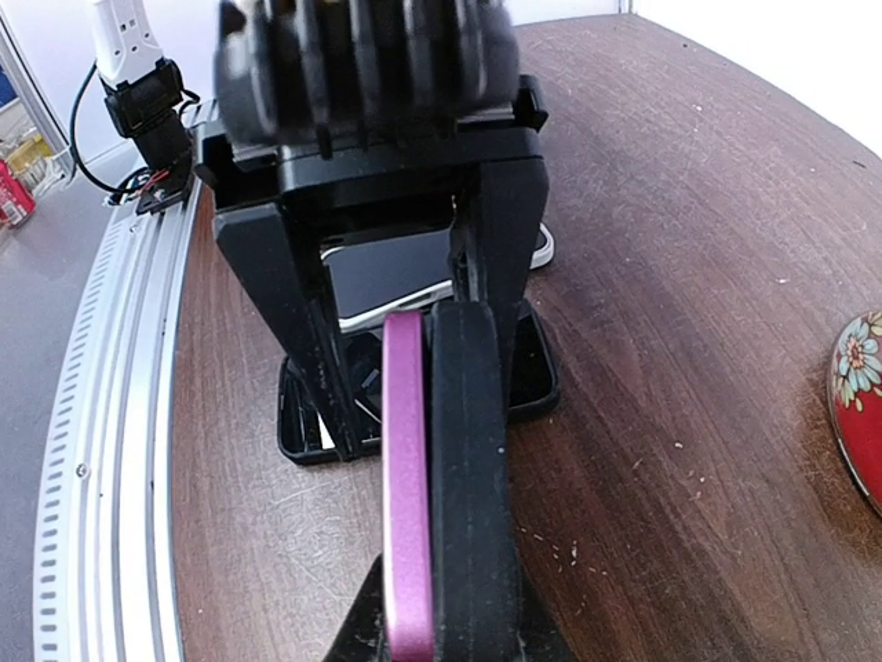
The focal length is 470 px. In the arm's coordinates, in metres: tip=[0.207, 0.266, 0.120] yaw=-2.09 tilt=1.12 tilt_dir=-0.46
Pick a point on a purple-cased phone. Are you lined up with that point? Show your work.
Purple-cased phone: at (408, 621)
Where the gripper would land if lowered vertically: (455, 578)
Offset right in the image ≈ -0.001 m
Offset up in the image ≈ -0.014 m
Image right, in the arm's axes = (cos(yaw), sin(yaw)) = (cos(-2.09), sin(-2.09)) = (-0.496, -0.868)
Image up, in the arm's axes = (-sin(yaw), cos(yaw)) = (0.868, -0.496)
Move = offset right · image right + offset up · image up = -0.001 · (-0.496, -0.868) + (-0.014) · (0.868, -0.496) = (-0.012, 0.008) m
New position = tip + move = (0.207, 0.266) + (-0.012, 0.008) = (0.195, 0.274) m
Length of the move = √((-0.012)² + 0.008²) = 0.014 m
Lined up (within 0.02 m)? 0.014 < 0.02, so yes
